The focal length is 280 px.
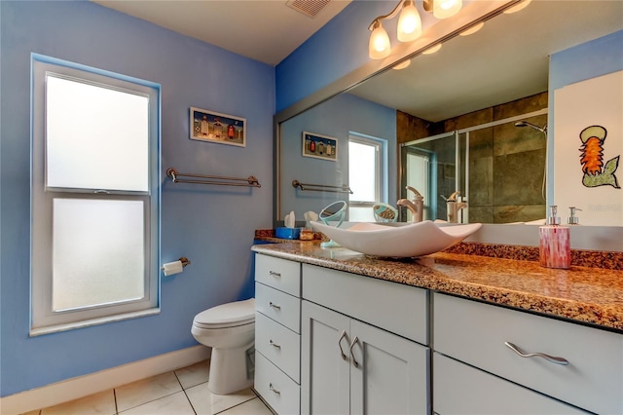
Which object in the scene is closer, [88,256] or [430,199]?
[430,199]

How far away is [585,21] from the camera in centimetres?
94

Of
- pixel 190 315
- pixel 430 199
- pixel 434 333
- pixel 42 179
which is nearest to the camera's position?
pixel 434 333

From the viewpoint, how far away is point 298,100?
221cm

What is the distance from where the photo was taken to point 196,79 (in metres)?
2.11

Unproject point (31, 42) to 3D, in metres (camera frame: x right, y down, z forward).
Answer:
(-1.57, -0.93, 1.58)

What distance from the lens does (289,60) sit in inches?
91.4

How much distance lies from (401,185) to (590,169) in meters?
0.73

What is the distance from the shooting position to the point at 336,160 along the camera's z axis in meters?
2.05

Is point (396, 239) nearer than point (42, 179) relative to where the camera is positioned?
Yes

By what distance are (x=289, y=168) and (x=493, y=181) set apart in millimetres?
1536

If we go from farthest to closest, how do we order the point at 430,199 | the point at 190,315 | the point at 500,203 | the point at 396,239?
the point at 190,315 → the point at 430,199 → the point at 500,203 → the point at 396,239

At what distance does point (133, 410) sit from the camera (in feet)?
5.04

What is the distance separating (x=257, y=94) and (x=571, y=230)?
2.23 metres

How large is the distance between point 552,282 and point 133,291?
2222 mm

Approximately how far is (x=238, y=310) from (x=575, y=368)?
1.66 m

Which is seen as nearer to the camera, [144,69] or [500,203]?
[500,203]

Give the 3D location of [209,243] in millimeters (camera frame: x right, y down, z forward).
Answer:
(-769, 269, 2133)

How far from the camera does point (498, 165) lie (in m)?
1.11

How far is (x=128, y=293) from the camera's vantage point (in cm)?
190

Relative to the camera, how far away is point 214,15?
185 centimetres

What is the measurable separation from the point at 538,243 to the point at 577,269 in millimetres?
156

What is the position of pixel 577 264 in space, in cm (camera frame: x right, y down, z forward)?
(91, 19, 96)
